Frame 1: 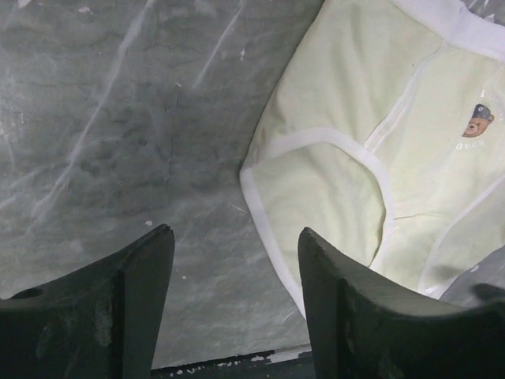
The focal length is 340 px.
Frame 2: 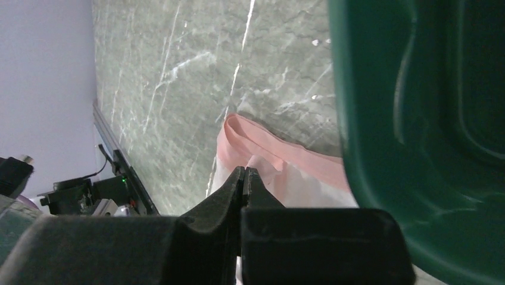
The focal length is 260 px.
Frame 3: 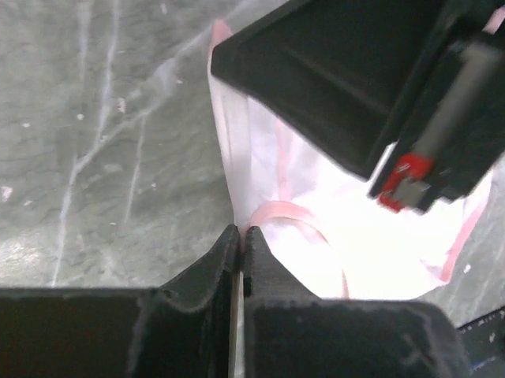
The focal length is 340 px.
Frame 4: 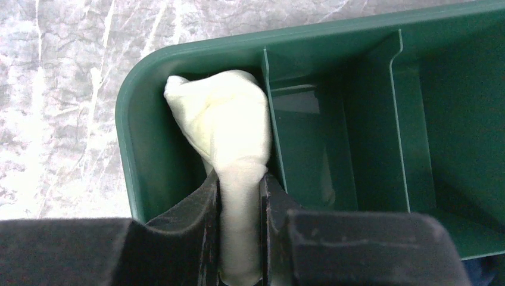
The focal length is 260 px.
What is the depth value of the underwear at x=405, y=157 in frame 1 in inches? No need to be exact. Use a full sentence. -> Relative to the camera, the underwear at x=405, y=157 in frame 1 sits at a depth of 8 in.
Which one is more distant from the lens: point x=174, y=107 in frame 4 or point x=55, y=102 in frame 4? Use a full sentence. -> When point x=174, y=107 in frame 4 and point x=55, y=102 in frame 4 are compared by camera distance, the farther is point x=55, y=102 in frame 4.
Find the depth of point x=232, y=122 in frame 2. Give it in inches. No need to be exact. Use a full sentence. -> Measured from the camera, point x=232, y=122 in frame 2 is 9 in away.
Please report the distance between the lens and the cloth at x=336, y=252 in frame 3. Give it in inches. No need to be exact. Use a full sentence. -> The camera's distance to the cloth at x=336, y=252 in frame 3 comes out to 10 in.
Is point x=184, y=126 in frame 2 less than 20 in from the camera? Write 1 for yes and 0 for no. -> 1
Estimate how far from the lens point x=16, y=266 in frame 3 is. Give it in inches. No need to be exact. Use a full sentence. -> Relative to the camera, point x=16, y=266 in frame 3 sits at a depth of 7 in.
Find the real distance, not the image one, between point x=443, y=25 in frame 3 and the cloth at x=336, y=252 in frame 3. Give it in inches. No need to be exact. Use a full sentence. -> The segment joining point x=443, y=25 in frame 3 and the cloth at x=336, y=252 in frame 3 has a length of 8 in.
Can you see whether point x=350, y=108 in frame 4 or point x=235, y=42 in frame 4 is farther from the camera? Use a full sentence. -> Out of point x=350, y=108 in frame 4 and point x=235, y=42 in frame 4, the one further from the camera is point x=350, y=108 in frame 4.
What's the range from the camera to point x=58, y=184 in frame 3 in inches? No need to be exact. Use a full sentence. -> Seen from the camera, point x=58, y=184 in frame 3 lies at a depth of 7 in.
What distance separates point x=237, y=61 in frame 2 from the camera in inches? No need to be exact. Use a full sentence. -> The estimated depth of point x=237, y=61 in frame 2 from the camera is 9 in.
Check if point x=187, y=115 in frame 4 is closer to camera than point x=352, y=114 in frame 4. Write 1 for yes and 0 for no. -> 1
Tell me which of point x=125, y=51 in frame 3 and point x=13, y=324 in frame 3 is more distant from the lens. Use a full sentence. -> Of the pair point x=125, y=51 in frame 3 and point x=13, y=324 in frame 3, the one farther out is point x=125, y=51 in frame 3.
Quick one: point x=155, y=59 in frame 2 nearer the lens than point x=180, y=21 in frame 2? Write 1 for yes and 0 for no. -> 0
